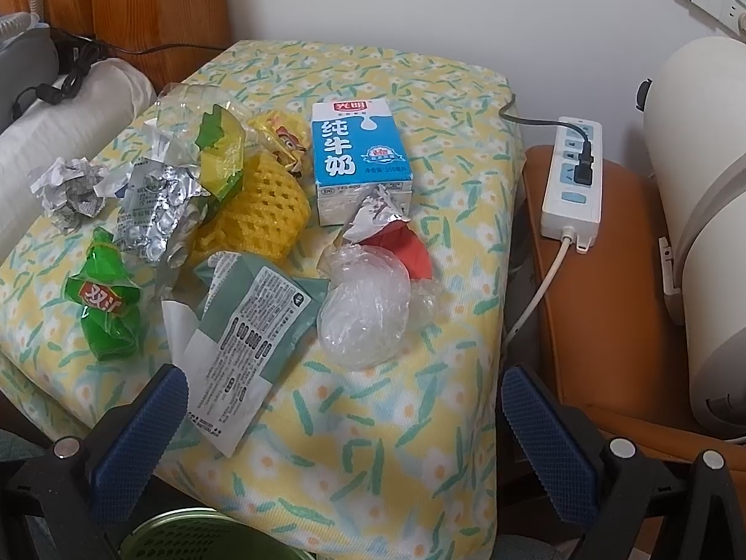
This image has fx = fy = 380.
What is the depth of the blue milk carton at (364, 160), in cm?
25.9
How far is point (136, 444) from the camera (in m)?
0.069
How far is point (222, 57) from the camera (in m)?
0.455
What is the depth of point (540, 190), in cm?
38.2
